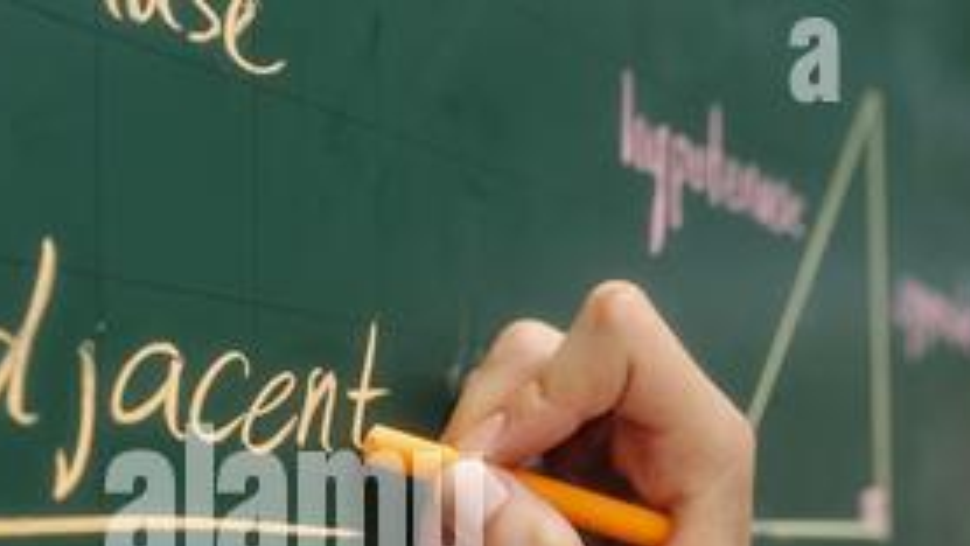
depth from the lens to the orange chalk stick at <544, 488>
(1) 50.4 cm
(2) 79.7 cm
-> (1) 50.4 cm
